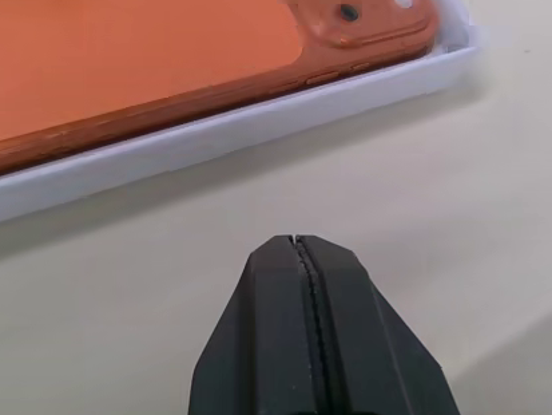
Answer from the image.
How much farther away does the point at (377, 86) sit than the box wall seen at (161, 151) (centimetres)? Approximately 2.1 centimetres.
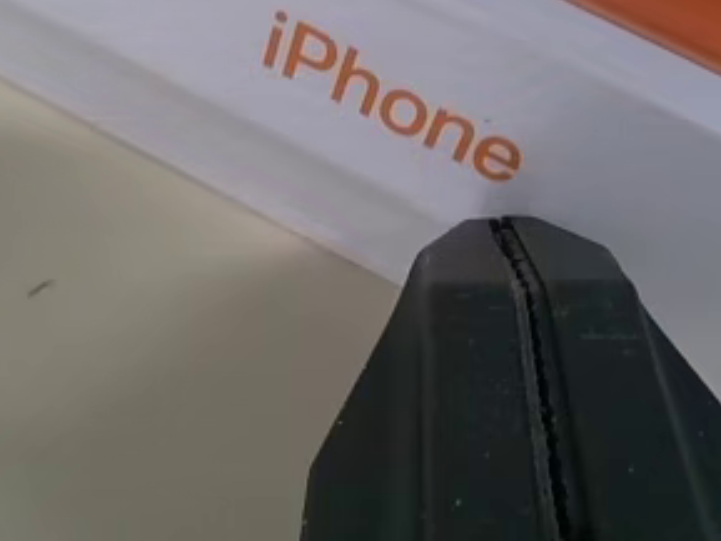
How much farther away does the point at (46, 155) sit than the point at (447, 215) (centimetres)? Approximately 2.0 centimetres.
